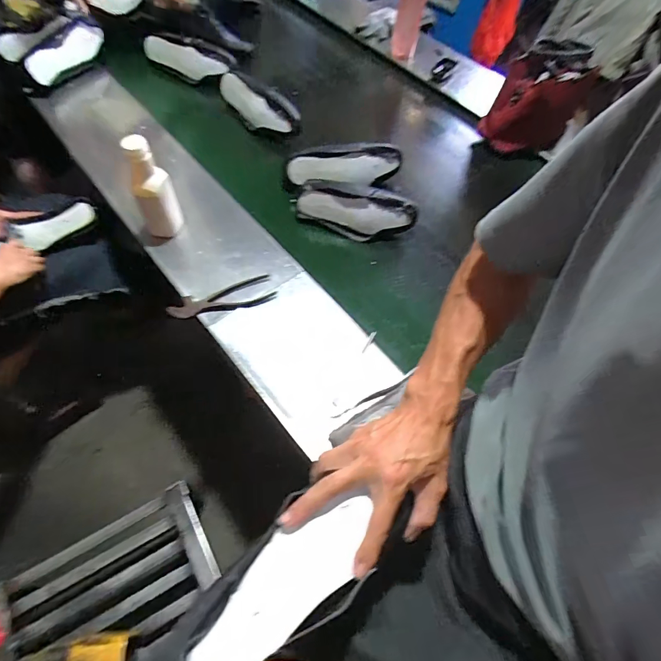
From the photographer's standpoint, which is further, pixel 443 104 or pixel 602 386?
pixel 443 104

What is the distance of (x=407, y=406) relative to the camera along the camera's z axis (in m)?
0.45

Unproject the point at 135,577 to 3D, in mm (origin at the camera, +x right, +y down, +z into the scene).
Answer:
(-438, 555, 948)

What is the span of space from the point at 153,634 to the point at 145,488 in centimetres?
63.3

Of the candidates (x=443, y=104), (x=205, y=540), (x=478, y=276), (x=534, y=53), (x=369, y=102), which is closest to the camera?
(x=478, y=276)

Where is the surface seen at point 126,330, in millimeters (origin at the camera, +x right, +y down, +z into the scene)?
(-572, -1, 1180)

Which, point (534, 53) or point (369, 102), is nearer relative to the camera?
point (534, 53)

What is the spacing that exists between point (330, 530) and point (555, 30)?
2.02 metres

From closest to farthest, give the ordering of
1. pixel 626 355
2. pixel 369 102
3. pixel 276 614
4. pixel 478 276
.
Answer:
pixel 626 355 < pixel 276 614 < pixel 478 276 < pixel 369 102

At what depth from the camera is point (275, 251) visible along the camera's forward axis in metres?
0.88

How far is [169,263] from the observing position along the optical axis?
83.3cm

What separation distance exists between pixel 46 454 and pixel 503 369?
136.7 cm

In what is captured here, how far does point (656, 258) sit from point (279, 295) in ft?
2.10

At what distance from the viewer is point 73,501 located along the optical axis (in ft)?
4.39

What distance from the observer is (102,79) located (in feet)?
3.71

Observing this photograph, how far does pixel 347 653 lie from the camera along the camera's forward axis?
0.43 meters

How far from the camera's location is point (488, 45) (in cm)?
230.9

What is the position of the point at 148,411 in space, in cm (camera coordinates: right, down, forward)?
(-60.5, 26.9, 139.6)

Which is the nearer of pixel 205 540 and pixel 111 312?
pixel 205 540

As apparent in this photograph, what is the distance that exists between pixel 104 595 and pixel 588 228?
113.3 centimetres

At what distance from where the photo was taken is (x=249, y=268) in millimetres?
854

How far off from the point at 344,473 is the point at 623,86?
5.141ft

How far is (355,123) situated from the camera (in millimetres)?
1625
